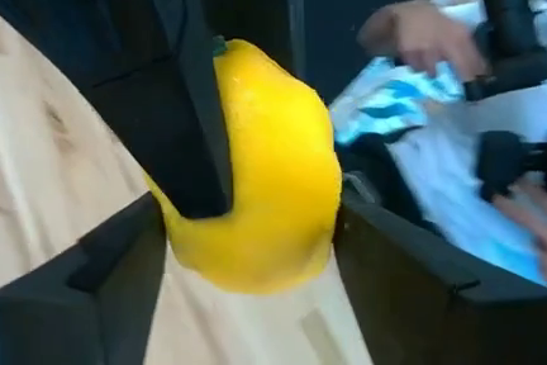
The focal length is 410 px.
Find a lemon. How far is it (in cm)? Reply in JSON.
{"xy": [256, 250], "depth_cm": 9.7}
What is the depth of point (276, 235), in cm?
9.6
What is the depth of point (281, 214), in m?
0.094
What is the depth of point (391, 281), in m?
0.074
